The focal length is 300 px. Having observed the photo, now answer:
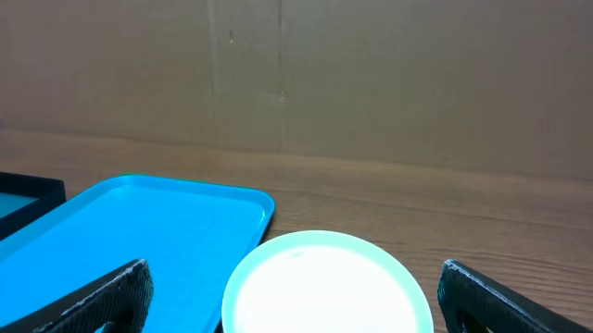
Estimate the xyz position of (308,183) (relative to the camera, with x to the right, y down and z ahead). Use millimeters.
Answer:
(25, 32, 530)

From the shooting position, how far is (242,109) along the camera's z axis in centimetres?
63.2

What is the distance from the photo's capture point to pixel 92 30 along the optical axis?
0.633 meters

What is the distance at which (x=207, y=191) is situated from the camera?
1.592 feet

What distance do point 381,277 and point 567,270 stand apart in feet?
0.745

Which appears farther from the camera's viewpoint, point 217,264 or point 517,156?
point 517,156

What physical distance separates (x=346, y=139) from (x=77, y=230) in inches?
18.51

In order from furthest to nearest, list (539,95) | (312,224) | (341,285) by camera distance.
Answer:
(539,95)
(312,224)
(341,285)

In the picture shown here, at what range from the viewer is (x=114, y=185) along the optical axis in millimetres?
496

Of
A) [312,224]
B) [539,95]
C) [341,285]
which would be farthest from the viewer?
[539,95]

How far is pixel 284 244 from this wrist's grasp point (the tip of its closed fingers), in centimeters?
24.9

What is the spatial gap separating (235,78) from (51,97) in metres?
0.490

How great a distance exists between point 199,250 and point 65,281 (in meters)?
0.139

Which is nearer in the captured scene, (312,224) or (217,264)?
(217,264)

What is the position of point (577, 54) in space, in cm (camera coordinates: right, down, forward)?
(45.1, -17.7, 47.4)

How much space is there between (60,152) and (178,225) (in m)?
0.430

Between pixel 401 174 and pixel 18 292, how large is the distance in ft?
1.836

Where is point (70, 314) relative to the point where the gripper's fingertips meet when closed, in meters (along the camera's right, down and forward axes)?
(-0.046, -0.004, -0.033)

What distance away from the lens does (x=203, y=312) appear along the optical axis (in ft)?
0.941

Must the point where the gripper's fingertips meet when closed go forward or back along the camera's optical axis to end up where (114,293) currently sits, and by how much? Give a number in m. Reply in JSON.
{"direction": "back", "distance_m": 0.019}

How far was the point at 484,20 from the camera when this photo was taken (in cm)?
48.1

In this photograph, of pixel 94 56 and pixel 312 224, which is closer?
pixel 312 224

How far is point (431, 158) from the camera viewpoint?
23.17 inches

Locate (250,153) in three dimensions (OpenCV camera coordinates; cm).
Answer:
(-9.3, -2.6, 65.0)

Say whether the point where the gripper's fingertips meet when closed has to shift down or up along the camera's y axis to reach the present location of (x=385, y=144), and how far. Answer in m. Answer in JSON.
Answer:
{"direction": "up", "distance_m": 0.076}

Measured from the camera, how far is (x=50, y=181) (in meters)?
0.443

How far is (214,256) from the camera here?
35.6 cm
